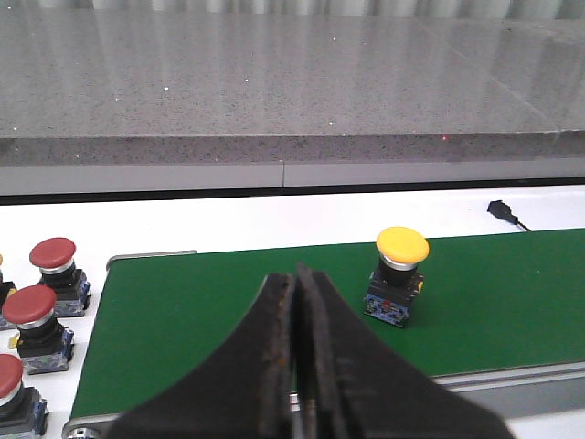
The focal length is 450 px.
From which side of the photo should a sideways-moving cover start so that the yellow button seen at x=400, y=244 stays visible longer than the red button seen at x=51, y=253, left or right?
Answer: left
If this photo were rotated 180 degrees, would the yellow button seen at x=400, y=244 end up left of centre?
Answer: yes
